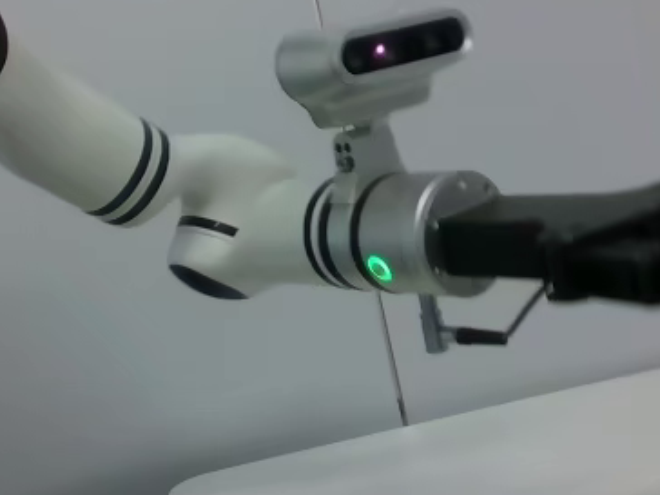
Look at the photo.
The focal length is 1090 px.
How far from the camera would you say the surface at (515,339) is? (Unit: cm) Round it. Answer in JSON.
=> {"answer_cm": 87}
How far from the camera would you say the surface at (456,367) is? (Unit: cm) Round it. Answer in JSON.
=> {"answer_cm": 87}
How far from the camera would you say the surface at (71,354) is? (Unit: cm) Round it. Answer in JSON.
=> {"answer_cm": 83}
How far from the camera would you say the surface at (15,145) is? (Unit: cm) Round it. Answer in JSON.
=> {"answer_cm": 48}
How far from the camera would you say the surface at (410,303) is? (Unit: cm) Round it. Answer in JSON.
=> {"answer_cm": 86}
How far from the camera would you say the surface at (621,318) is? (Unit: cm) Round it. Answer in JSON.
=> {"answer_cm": 88}
